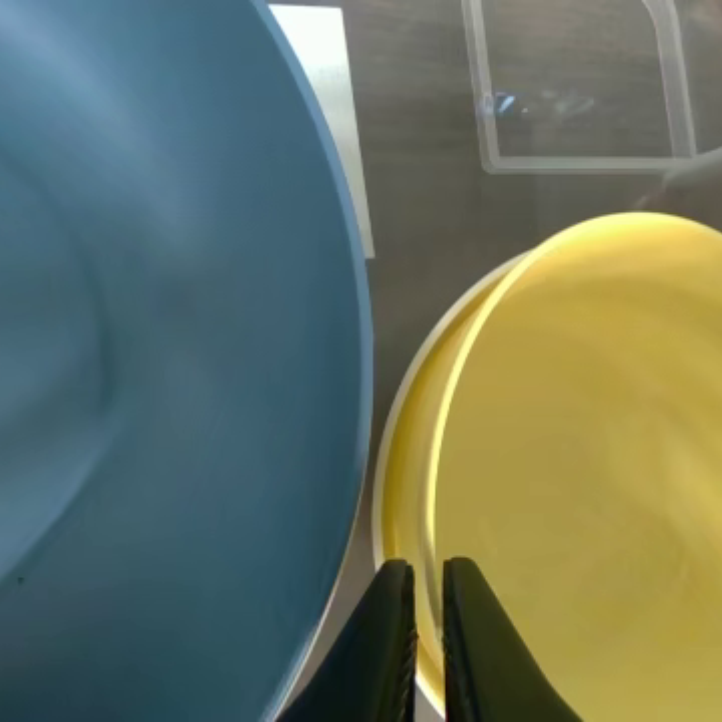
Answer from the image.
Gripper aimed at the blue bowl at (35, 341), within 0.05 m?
no

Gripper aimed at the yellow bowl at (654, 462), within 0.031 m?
no

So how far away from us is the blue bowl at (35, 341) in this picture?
0.133 m

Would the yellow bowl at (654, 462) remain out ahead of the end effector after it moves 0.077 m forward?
no

